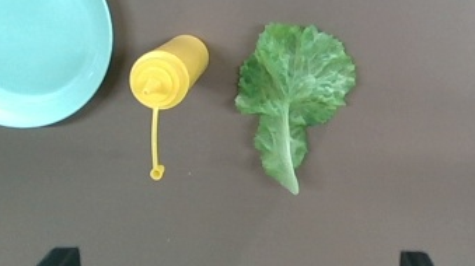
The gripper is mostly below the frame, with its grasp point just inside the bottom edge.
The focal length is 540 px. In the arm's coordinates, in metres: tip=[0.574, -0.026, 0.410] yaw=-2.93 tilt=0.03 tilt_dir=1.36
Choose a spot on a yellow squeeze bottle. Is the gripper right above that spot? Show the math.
Yellow squeeze bottle: at (167, 72)
Spot straight below the gripper: (271, 69)
Gap right in the picture ~ -0.078 m
Gap up in the picture ~ 0.018 m
Picture right, in the arm's axes = (cos(yaw), sin(yaw)) = (cos(-2.93), sin(-2.93)) = (-0.978, -0.210)
Picture up, in the arm's axes = (-sin(yaw), cos(yaw)) = (0.210, -0.978)
Move = gap right * picture right + gap up * picture up = -0.078 * (-0.978, -0.210) + 0.018 * (0.210, -0.978) = (0.080, -0.001) m
Goal = tip + move = (0.574, -0.026) + (0.080, -0.001) = (0.654, -0.027) m
Length of the move = sqrt(0.080**2 + (-0.001)**2) = 0.080 m
Lined up (within 0.02 m)? 0.080 >= 0.02, so no
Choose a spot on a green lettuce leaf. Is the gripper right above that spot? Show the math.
Green lettuce leaf: at (297, 77)
Spot straight below the gripper: (271, 69)
Gap right in the picture ~ 0.027 m
Gap up in the picture ~ -0.009 m
Picture right, in the arm's axes = (cos(yaw), sin(yaw)) = (cos(-2.93), sin(-2.93)) = (-0.978, -0.210)
Picture up, in the arm's axes = (-sin(yaw), cos(yaw)) = (0.210, -0.978)
Move = gap right * picture right + gap up * picture up = 0.027 * (-0.978, -0.210) + (-0.009) * (0.210, -0.978) = (-0.028, 0.003) m
Goal = tip + move = (0.574, -0.026) + (-0.028, 0.003) = (0.546, -0.023) m
Length of the move = sqrt((-0.028)**2 + 0.003**2) = 0.028 m
Lined up (within 0.02 m)? 0.028 >= 0.02, so no
